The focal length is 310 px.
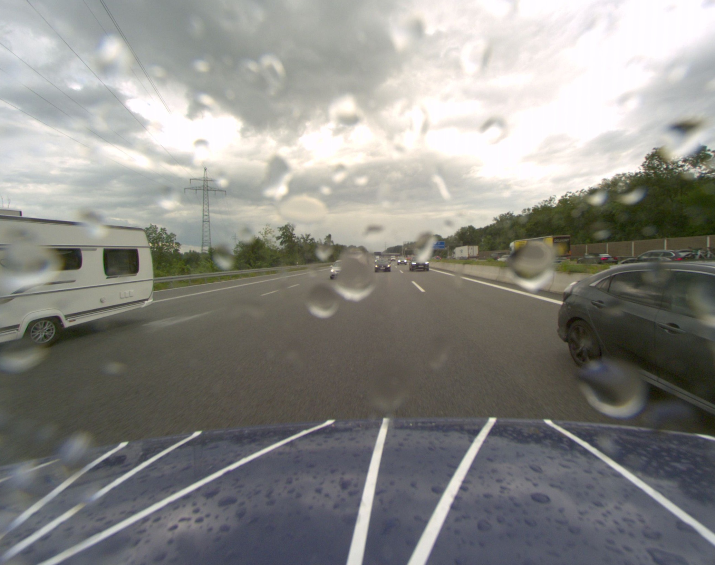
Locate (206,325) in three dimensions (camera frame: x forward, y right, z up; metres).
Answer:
(8.90, -3.95, -1.12)

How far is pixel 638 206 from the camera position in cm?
4736

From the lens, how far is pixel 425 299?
470 inches

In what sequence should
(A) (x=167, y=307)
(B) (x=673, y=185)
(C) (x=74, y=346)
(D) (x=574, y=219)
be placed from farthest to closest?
1. (D) (x=574, y=219)
2. (B) (x=673, y=185)
3. (A) (x=167, y=307)
4. (C) (x=74, y=346)

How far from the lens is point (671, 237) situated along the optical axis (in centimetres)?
4113

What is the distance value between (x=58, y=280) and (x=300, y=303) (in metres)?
6.64

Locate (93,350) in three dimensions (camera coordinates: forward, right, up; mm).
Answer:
(7093, -5318, -1356)

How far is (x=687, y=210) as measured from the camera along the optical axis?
34274mm

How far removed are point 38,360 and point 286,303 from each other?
6.66m

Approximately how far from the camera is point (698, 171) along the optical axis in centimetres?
3432

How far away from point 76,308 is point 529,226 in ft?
255

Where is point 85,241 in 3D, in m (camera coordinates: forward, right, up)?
(7.44, -5.87, 0.93)

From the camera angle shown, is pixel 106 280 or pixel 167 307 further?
pixel 167 307

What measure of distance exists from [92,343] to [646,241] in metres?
53.2

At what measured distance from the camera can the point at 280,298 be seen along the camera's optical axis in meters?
14.4

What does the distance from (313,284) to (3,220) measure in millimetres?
15014

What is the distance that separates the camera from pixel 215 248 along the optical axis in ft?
138

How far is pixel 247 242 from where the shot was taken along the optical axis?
46.6 m

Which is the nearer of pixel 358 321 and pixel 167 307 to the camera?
pixel 358 321

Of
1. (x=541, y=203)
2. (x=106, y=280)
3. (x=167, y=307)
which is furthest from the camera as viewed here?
(x=541, y=203)

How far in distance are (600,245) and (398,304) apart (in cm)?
5163

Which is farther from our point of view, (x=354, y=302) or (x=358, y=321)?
(x=354, y=302)

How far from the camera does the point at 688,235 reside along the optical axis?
122 ft
